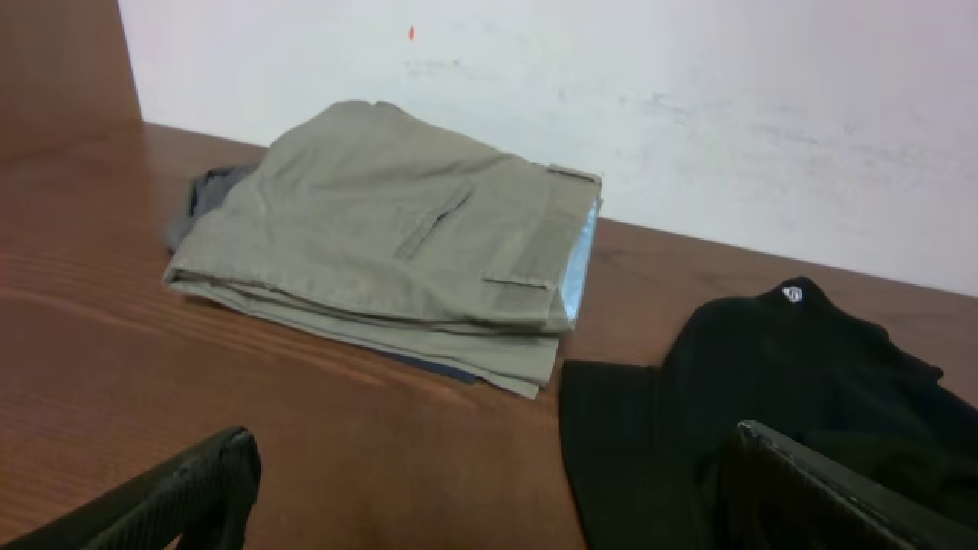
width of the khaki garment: 26 cm
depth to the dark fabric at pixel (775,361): 40 cm
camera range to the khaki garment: 37 cm
